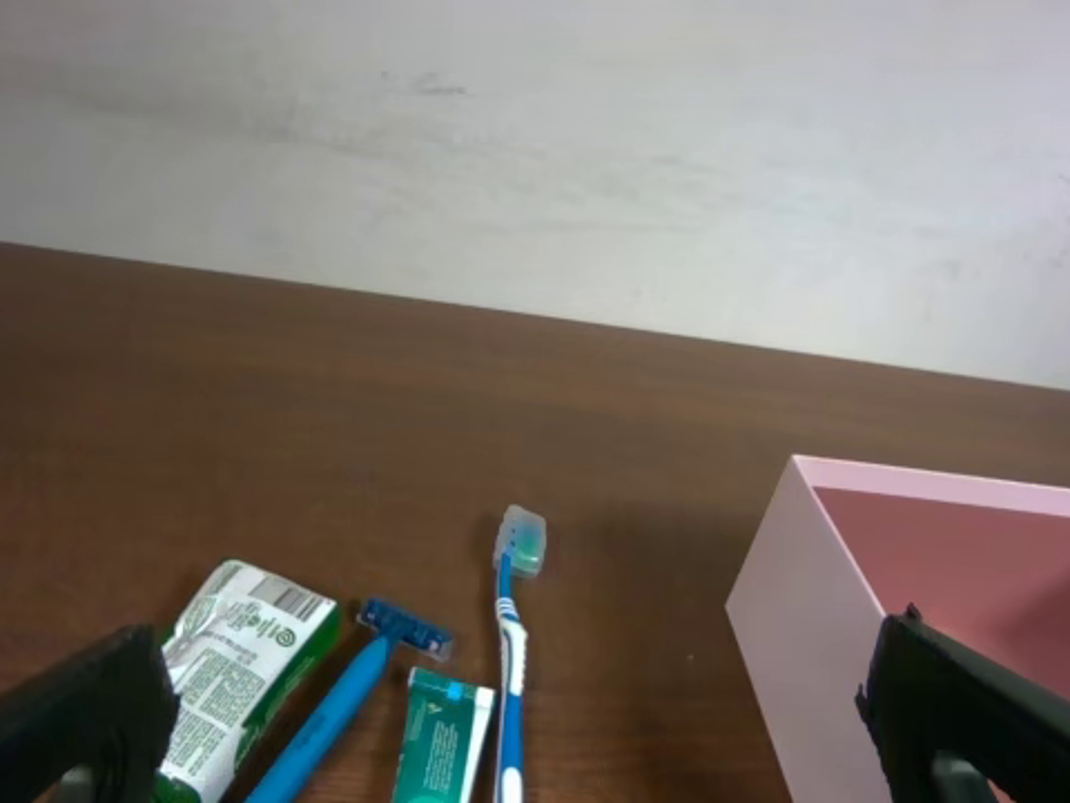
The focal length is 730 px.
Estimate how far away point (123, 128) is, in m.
0.549
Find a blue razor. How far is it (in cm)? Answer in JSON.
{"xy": [402, 627], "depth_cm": 29.9}
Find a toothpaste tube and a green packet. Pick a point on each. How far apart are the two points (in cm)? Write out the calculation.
Toothpaste tube: pixel (451, 705), depth: about 27.1 cm
Green packet: pixel (259, 625), depth: about 26.2 cm
Offset in the image plane: about 7.6 cm
Depth offset = 27.1 - 26.2 = 0.9 cm
Total distance = sqrt(offset in the image plane^2 + depth offset^2) = sqrt(7.6^2 + 0.9^2) = 7.7 cm
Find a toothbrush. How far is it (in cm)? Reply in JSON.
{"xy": [520, 538], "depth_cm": 35.6}
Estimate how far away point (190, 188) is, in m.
0.573
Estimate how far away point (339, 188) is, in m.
0.576
